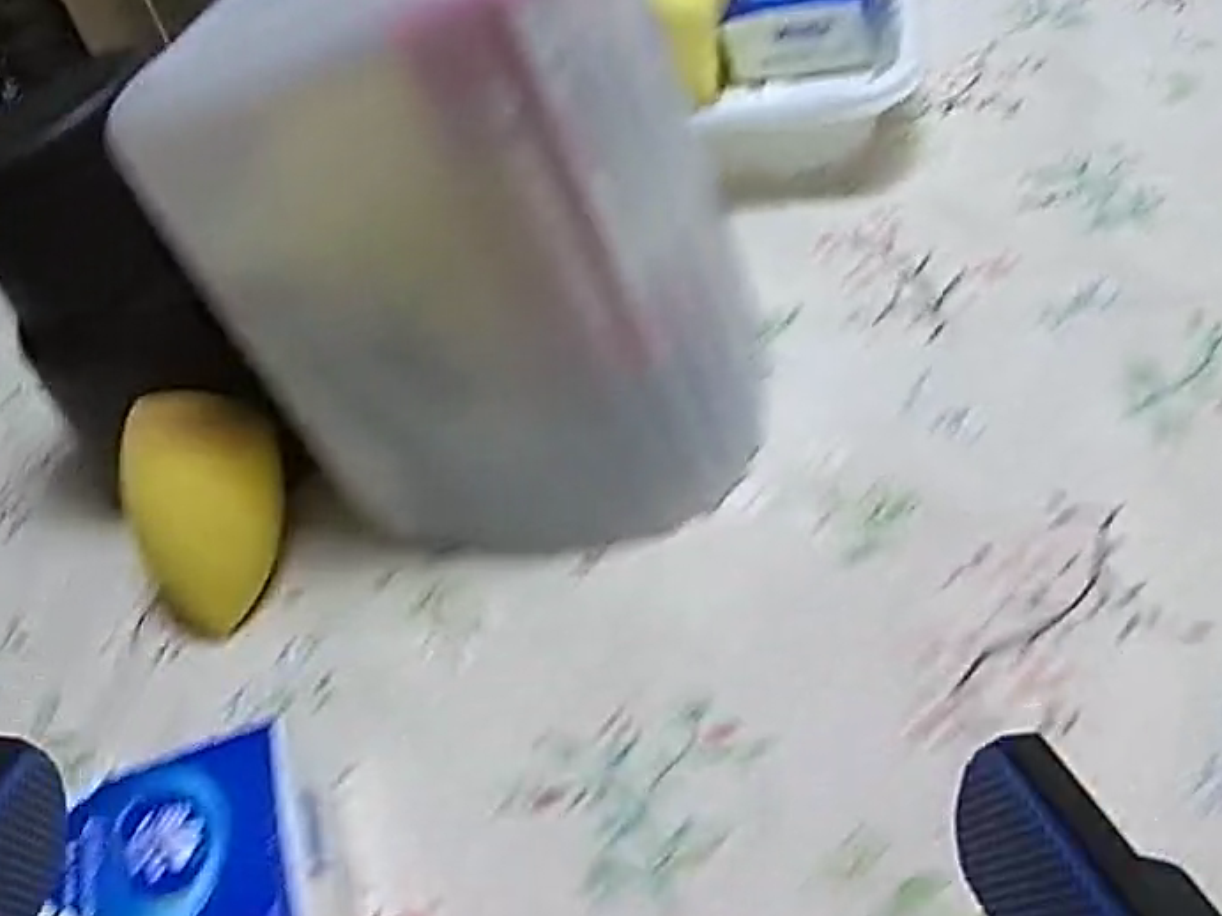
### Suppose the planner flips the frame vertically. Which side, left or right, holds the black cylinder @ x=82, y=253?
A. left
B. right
A

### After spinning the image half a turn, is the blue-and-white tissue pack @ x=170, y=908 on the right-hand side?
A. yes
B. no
A

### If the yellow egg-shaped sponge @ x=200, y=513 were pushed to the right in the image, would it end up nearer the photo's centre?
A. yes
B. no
A

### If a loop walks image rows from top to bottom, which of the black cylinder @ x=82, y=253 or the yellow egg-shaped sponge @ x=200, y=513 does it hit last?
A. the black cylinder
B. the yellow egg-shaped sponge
B

